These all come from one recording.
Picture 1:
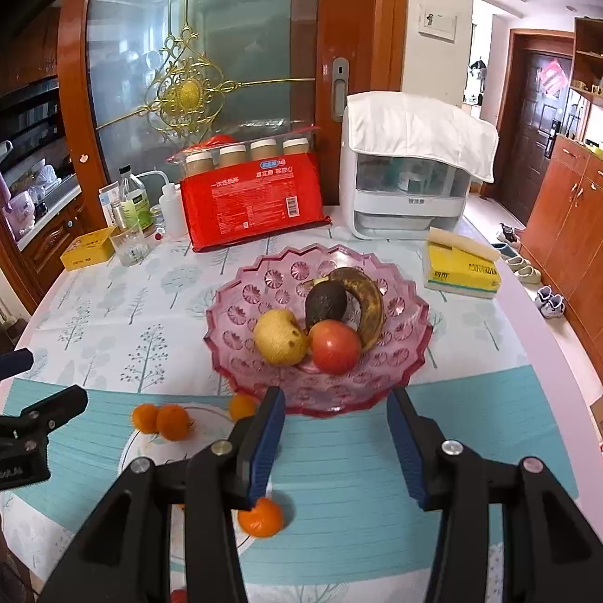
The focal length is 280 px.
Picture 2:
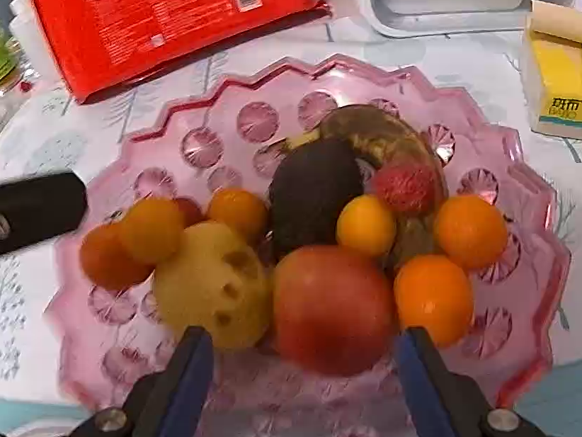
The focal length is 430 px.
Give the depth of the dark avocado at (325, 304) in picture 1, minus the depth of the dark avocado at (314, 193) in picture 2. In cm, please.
13 cm
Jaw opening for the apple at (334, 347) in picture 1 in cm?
approx. 6 cm
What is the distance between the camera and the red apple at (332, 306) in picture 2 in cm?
approx. 19 cm
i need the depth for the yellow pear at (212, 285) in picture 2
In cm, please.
approx. 20 cm
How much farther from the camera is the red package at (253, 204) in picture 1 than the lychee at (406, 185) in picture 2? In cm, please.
30 cm
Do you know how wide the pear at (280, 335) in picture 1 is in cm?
approx. 6 cm
